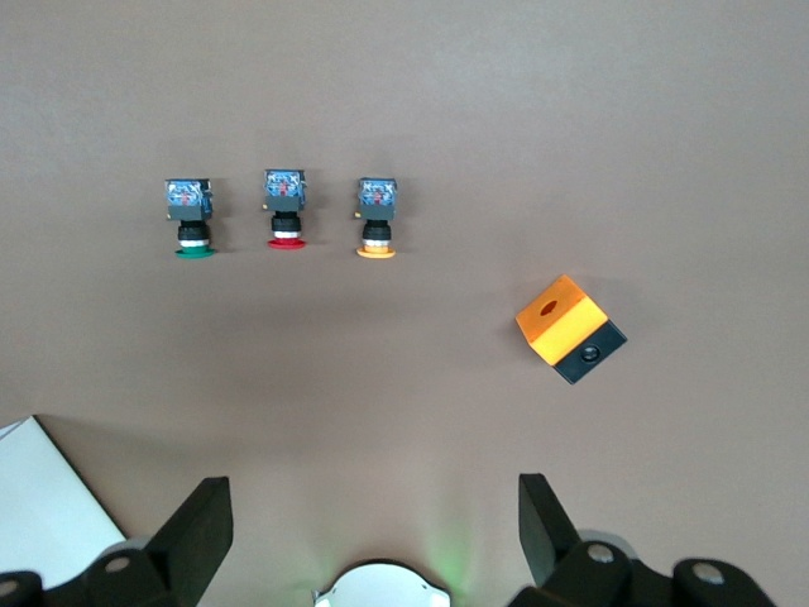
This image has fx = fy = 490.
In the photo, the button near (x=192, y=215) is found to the left of the gripper.
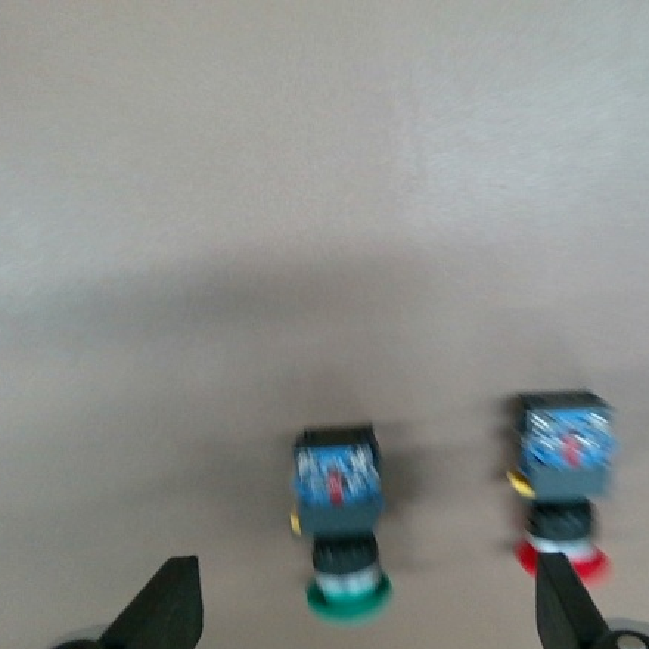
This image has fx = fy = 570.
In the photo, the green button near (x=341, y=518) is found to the left of the gripper.
